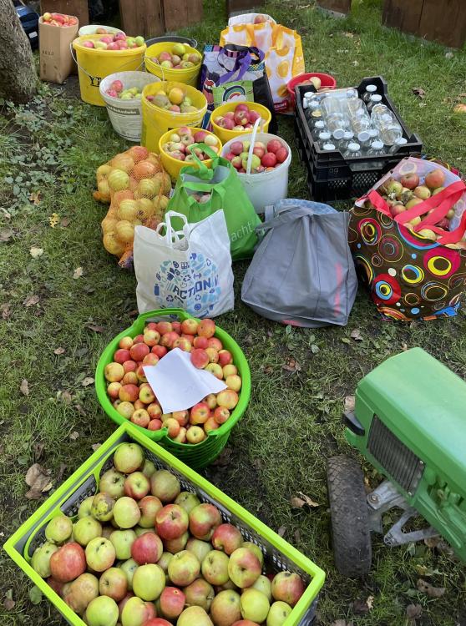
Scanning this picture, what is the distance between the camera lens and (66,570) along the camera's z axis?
185 cm

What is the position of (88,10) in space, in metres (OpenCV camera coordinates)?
(-1.57, -3.27, 5.63)

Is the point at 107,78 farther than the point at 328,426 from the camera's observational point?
Yes

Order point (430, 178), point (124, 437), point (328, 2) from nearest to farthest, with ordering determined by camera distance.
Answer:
point (124, 437)
point (430, 178)
point (328, 2)

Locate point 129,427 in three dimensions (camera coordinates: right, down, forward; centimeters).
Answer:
(-45, 50, 225)

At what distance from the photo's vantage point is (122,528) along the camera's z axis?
2031mm

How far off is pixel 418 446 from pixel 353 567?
31.1 inches

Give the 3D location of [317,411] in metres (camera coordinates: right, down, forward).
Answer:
(0.49, 0.57, 3.00)

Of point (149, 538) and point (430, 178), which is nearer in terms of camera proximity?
point (149, 538)

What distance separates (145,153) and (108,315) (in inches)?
52.5

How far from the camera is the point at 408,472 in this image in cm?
199

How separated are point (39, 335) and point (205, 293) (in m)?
1.13

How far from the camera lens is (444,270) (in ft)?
9.99

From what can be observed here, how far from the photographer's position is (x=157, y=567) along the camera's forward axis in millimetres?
1875

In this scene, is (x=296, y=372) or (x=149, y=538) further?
(x=296, y=372)

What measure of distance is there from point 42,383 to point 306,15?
18.3ft

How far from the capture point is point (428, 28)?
230 inches

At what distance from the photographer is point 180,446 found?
2.41 meters

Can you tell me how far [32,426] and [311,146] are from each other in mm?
2789

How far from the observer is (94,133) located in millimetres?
4828

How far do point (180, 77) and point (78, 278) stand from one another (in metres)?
2.23

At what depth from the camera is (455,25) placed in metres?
5.65

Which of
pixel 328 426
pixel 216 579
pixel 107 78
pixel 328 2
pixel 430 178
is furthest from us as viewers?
pixel 328 2
